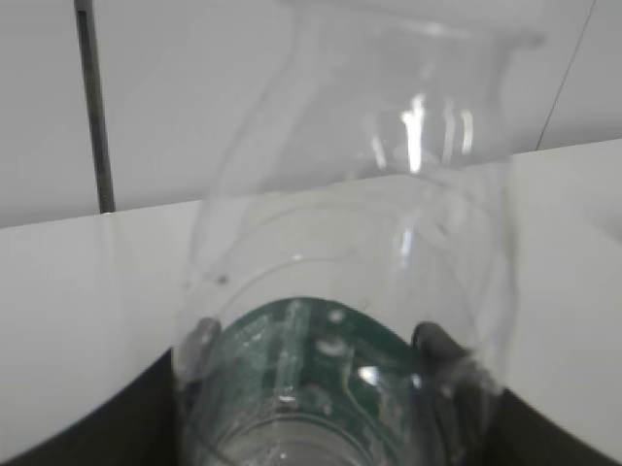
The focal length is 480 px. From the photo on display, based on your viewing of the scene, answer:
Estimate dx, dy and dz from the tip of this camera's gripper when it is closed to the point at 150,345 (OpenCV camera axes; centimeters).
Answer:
(-6.9, 2.2, 8.1)

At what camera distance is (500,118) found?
0.432m

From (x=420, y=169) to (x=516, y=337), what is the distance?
189 mm

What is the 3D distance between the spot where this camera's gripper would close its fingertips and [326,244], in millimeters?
159

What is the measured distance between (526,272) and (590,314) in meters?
0.039

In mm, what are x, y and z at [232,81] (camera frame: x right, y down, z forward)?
(-46, -80, 284)

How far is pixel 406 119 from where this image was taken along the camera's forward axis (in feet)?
1.232

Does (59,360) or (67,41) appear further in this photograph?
(67,41)

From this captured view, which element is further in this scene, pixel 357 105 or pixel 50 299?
pixel 357 105

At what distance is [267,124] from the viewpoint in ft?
1.019

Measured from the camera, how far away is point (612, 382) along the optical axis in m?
0.218

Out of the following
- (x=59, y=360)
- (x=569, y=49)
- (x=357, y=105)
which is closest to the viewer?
(x=59, y=360)

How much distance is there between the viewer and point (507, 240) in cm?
31.2

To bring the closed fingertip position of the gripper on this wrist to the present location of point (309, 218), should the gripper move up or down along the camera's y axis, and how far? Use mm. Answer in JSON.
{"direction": "up", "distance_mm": 30}

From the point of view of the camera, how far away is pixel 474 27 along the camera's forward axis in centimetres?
35.9

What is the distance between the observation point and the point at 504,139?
450mm

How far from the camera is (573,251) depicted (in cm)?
30.9

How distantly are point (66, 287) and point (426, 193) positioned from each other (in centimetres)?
24.6

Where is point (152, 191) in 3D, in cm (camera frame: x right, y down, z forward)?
(-9.8, -1.5, 29.6)

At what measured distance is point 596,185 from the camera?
40.0 cm

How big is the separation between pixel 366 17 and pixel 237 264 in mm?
178

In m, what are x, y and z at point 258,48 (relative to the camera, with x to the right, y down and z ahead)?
(-0.031, -0.099, 0.281)

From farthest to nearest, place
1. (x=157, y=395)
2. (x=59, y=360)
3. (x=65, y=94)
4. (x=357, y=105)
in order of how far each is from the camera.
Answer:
(x=357, y=105)
(x=65, y=94)
(x=59, y=360)
(x=157, y=395)

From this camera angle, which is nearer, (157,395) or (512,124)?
(157,395)

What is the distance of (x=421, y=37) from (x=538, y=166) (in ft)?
0.548

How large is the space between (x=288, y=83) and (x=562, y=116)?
31.6 centimetres

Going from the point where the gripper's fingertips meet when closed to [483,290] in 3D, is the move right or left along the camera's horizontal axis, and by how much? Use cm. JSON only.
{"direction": "right", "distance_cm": 9.4}
